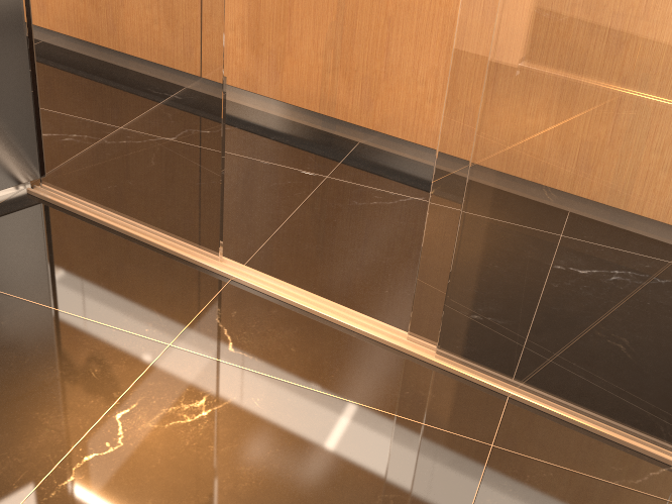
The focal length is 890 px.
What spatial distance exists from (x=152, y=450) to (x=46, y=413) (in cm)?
33

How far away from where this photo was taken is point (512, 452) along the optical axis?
243cm

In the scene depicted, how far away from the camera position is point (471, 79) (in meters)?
2.34

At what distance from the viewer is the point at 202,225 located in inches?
121

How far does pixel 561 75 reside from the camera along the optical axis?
218cm

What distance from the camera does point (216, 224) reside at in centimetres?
304

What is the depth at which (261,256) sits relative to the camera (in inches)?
126

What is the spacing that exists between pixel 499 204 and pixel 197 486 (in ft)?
3.53

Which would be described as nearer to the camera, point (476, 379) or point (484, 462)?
point (484, 462)

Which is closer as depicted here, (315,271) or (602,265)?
(602,265)

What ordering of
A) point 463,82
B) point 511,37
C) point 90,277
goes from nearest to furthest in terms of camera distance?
point 511,37
point 463,82
point 90,277

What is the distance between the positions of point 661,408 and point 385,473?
0.76 metres

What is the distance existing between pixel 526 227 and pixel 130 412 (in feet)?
3.88

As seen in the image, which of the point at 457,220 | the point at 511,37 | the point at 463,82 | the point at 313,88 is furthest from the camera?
the point at 313,88

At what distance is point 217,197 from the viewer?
2989mm

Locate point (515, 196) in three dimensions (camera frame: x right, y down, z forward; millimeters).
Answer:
(474, -147, 2375)

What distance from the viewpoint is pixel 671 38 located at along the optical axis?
6.61 feet

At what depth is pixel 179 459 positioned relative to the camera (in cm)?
230

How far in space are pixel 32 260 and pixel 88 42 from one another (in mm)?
758

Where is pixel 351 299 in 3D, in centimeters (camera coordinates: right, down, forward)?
(5, 16, 301)

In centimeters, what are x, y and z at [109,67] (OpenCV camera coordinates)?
(-76, -62, 301)

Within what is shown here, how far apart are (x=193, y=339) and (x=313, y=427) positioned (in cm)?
52

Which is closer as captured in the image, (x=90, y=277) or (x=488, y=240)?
(x=488, y=240)
